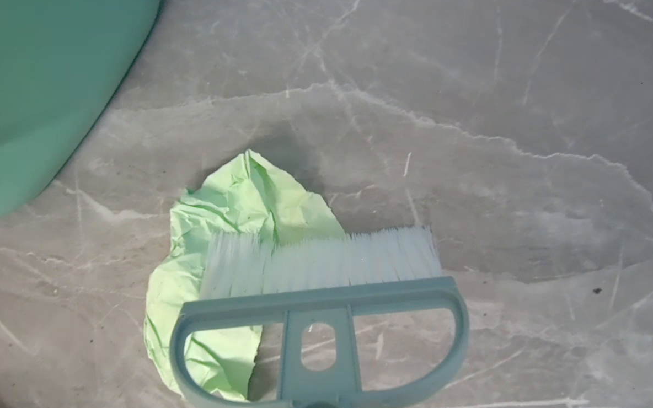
The range from the camera to the spot at pixel (x=443, y=250) is 7 in.
The range from the camera to the spot at pixel (x=202, y=6) is 8 in.
The range from the camera to the spot at pixel (x=224, y=86) is 8 in.
The range from the camera to the spot at pixel (x=570, y=70) is 7 in.
The range from the camera to the spot at pixel (x=3, y=176) is 7 in.
The range from the camera to the spot at pixel (x=531, y=293) is 7 in.
In the real scene, the spot at pixel (x=531, y=293) and the spot at pixel (x=570, y=70) are separated by 4 in, point to point.
